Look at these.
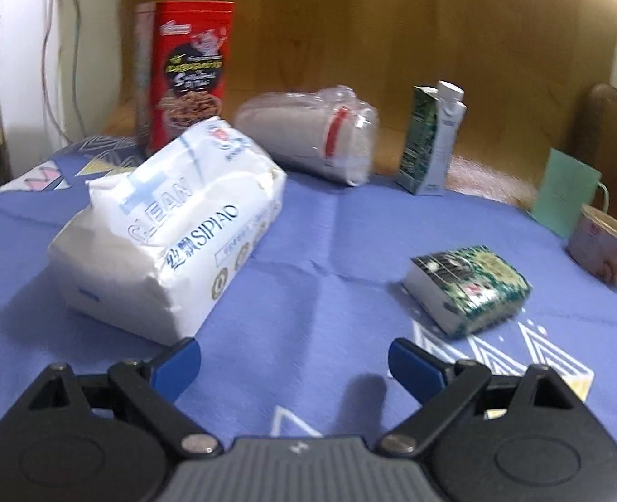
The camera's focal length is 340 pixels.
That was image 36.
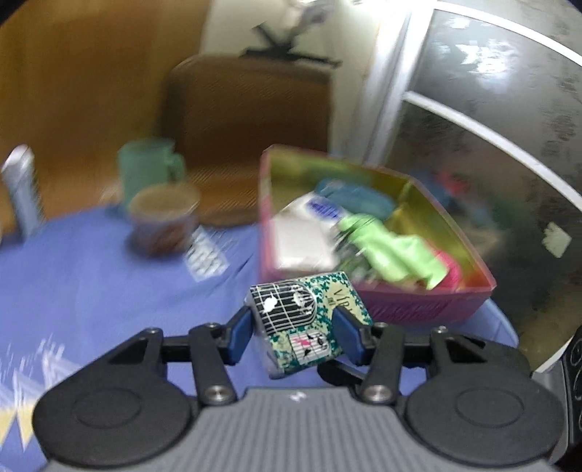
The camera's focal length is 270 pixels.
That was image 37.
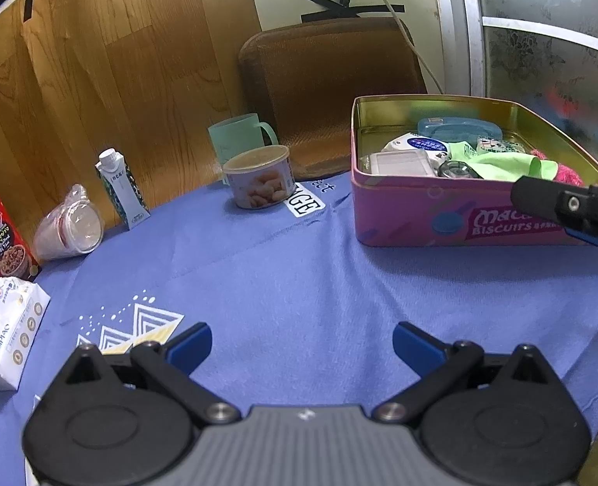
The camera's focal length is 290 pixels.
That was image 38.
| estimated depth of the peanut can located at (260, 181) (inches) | 13.0 |
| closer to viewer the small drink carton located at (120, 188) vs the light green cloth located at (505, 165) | light green cloth |
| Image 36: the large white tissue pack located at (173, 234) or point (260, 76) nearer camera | large white tissue pack located at (173, 234) |
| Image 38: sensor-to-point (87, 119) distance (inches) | 14.9 |
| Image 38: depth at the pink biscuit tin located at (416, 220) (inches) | 8.8 |
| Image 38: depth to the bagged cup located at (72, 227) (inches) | 13.5 |
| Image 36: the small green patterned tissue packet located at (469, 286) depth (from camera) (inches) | 7.1 |
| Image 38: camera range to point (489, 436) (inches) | 1.6 |
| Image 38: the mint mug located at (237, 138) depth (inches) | 15.6 |
